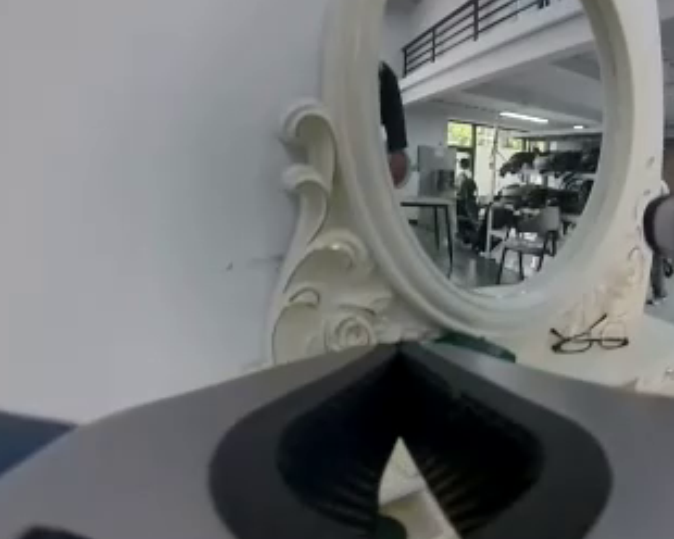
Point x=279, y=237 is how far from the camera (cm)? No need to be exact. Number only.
36
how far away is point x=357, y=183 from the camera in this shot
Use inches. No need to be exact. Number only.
12
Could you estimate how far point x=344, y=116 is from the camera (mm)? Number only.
290
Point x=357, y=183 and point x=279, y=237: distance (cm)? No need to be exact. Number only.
11
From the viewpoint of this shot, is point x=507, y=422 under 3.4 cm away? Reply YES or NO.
NO
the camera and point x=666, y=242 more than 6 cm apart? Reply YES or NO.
YES
